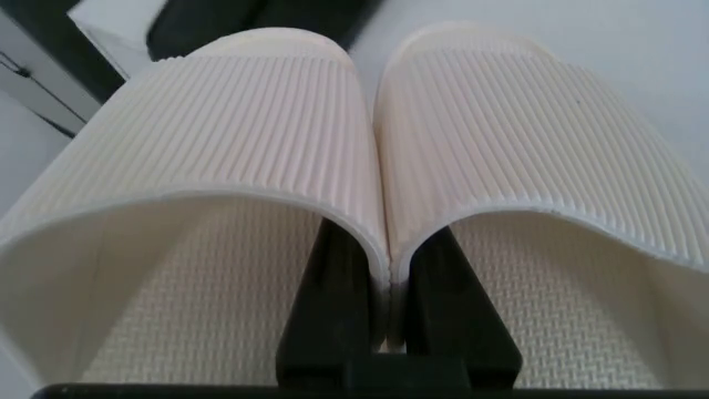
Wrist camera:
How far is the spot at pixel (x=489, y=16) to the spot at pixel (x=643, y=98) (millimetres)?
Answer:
The distance is about 155 millimetres.
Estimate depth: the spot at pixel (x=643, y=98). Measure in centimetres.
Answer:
It's about 29.9 centimetres away.
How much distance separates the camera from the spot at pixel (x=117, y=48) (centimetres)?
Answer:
Depth: 37.7 centimetres.
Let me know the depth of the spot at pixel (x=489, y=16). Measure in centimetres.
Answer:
Its depth is about 35.4 centimetres.
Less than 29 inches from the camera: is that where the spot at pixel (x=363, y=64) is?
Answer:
yes
